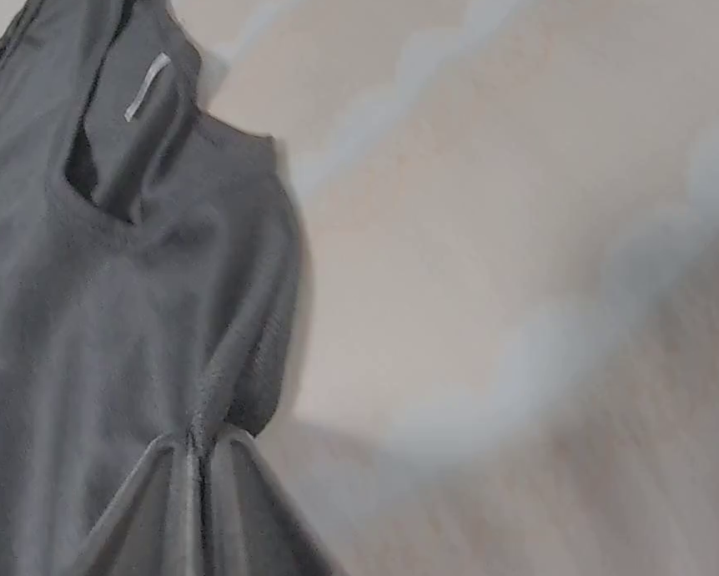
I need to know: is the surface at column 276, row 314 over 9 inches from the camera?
No.

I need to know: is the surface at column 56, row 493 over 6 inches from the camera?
No.

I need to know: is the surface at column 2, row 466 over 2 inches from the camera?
Yes.

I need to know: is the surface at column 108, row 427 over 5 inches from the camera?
No.

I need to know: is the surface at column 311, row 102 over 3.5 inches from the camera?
Yes.

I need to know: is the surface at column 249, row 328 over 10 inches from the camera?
No.

